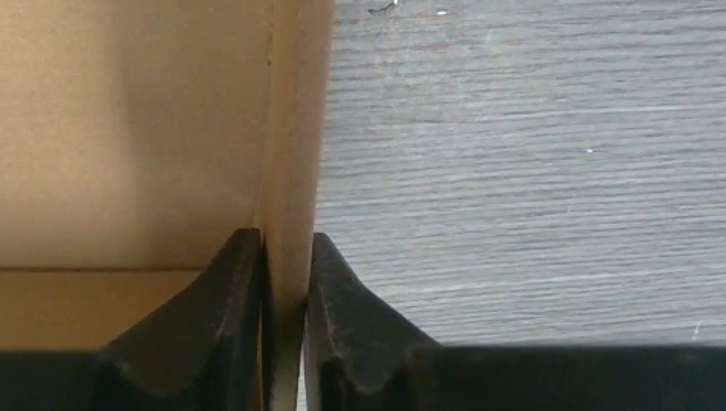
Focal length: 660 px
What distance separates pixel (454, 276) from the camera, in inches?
7.5 inches.
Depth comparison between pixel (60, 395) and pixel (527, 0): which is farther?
Pixel (527, 0).
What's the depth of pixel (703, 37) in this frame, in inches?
6.3 inches.
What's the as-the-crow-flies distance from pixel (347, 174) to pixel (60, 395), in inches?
5.3 inches.
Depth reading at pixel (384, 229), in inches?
7.0 inches.
